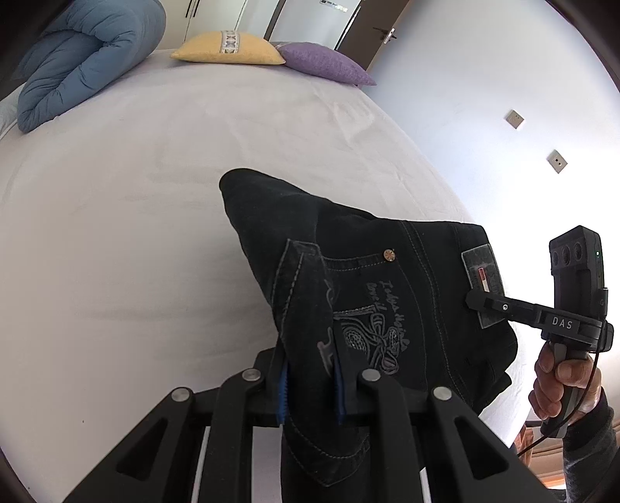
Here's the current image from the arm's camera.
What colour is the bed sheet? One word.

White

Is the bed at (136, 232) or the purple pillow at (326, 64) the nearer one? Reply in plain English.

The bed is nearer.

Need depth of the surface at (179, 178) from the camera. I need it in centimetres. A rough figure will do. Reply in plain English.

It's about 30 cm away.

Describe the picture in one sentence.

A gripper holds up a dark garment over a bed with a white sheet, while a hand at the right holds another gripper that is also on the garment.

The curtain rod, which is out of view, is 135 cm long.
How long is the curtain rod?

The curtain rod is 135 cm long.

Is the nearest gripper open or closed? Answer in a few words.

Closed on the garment

